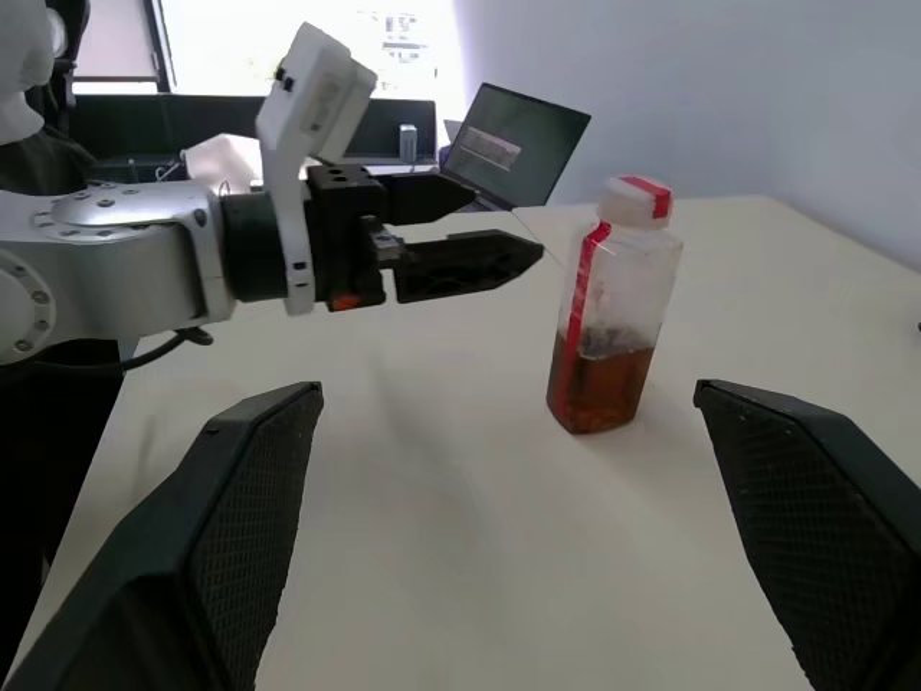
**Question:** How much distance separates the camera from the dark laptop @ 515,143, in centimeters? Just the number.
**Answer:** 109.8

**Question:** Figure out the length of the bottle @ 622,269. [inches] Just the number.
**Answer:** 6.3

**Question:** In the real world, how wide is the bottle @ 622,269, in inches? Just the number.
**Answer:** 2.3

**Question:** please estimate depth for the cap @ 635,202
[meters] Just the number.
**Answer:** 0.290

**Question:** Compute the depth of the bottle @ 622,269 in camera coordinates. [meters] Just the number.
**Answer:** 0.305

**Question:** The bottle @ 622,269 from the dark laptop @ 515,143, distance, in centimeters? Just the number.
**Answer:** 87.0

